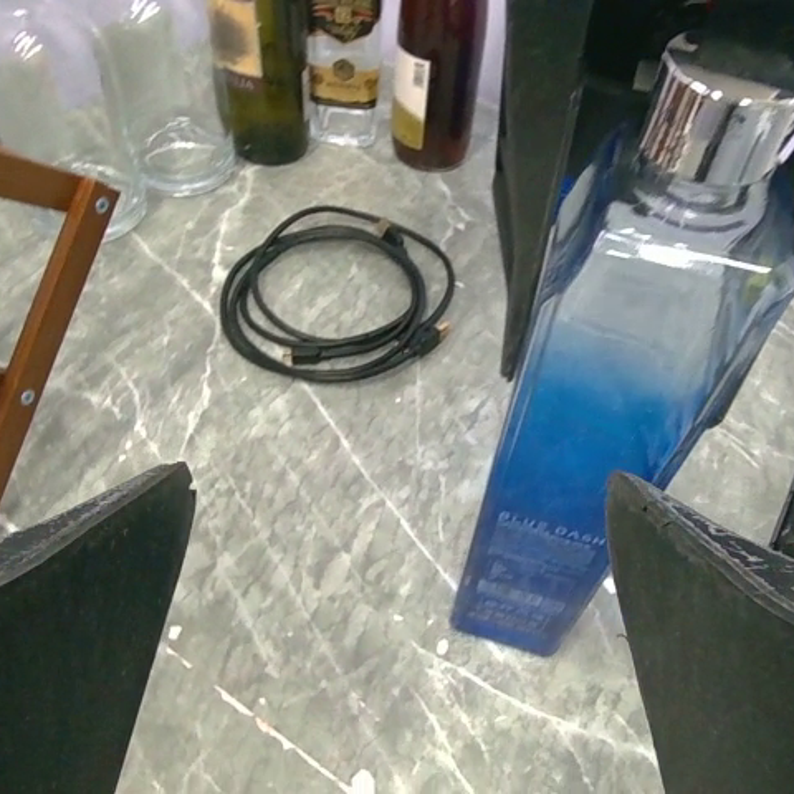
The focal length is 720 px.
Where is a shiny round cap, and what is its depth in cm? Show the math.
Pixel: (733, 90)
Opposite edges: (654, 97), (790, 133)
Apparent size = sqrt((790 - 654)^2 + (133 - 97)^2) = 141 px
Physical size: about 3.1 cm
Depth = focal length * physical size / apparent size = 720 * 3.1 / 141 = 15.8 cm
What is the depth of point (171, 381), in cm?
48.3
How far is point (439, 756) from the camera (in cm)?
35.0
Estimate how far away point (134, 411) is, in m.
0.465
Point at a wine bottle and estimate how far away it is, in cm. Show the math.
Pixel: (275, 128)
Opposite edges: (220, 82), (301, 82)
Apparent size = 301 - 220 = 81 px
Physical size: about 6.7 cm
Depth = focal length * physical size / apparent size = 720 * 6.7 / 81 = 59.6 cm
